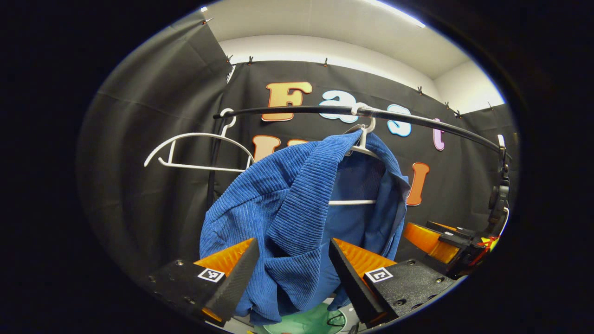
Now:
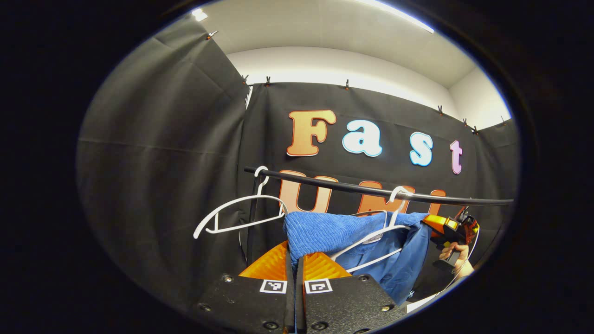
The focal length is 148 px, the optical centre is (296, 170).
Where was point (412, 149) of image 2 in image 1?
[390, 119]
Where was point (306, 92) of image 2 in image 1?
[285, 68]
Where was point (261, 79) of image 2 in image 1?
[244, 59]
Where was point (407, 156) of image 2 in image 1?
[385, 125]
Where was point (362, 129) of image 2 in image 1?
[337, 98]
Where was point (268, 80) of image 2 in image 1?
[250, 60]
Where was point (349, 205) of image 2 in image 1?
hidden
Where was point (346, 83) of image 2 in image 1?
[325, 61]
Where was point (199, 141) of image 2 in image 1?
[179, 106]
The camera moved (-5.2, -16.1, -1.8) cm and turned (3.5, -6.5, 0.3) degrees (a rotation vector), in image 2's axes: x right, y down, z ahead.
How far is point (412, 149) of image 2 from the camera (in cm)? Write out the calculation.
In image 1: (390, 119)
Lens distortion: too large to triangulate
Depth by eye ≈ 66.4 cm
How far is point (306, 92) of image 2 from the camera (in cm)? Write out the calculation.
In image 1: (285, 68)
Lens distortion: too large to triangulate
Depth by eye ≈ 84.8 cm
